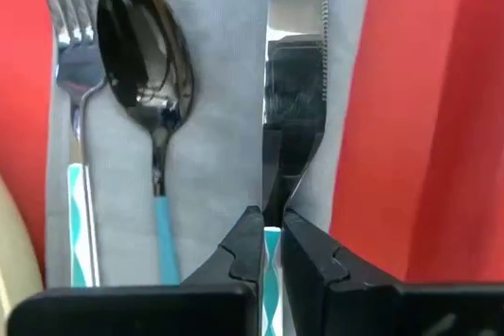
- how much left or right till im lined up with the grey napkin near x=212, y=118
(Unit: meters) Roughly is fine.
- 0.02m left
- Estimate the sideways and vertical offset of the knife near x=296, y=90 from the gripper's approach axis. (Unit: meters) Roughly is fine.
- 0.01m right / 0.04m up
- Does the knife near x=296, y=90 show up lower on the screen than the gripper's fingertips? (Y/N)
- N
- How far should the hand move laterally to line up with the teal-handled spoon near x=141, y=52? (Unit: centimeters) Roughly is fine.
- 5cm left
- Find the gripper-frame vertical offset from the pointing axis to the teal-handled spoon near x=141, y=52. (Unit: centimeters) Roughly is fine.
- 6cm up
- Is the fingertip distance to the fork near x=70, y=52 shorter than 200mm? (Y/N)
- Y
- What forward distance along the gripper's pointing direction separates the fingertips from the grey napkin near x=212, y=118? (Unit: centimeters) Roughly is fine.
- 2cm
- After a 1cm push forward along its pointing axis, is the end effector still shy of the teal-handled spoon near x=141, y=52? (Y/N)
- Y
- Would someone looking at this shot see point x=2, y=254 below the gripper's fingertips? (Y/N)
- Y
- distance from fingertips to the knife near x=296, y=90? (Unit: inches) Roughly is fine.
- 2in
